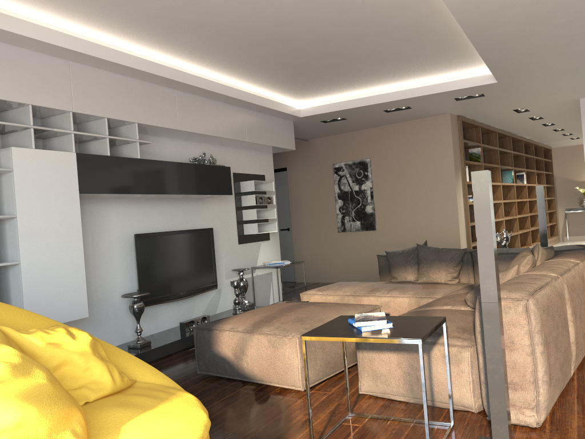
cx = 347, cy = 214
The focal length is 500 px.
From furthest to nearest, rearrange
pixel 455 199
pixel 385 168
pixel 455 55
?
pixel 385 168 → pixel 455 199 → pixel 455 55

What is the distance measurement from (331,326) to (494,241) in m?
0.93

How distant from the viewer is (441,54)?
5139 millimetres

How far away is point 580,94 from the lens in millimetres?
6721

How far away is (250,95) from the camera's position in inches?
226

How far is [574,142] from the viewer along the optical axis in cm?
1238

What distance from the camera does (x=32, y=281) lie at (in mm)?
3529

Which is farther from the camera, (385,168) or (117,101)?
(385,168)

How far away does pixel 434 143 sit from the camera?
7496 mm

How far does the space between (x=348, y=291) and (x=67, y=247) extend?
7.91ft

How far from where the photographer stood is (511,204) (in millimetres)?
9929

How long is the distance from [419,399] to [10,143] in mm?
3400

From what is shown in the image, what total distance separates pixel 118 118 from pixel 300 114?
2856 millimetres

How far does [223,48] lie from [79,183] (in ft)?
5.49

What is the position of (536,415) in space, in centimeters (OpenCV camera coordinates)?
(93, 99, 247)

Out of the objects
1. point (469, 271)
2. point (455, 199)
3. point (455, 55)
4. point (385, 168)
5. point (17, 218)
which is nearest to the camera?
point (17, 218)

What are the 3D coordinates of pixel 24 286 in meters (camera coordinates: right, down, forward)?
(-2.24, 0.50, 3.48)

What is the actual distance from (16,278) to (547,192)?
1219cm

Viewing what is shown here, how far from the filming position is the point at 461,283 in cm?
475

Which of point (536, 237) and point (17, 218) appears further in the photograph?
point (536, 237)

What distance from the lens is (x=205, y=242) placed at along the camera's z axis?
5.55m

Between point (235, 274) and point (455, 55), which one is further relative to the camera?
point (235, 274)

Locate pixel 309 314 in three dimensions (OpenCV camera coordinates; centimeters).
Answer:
(-28, 73, 367)
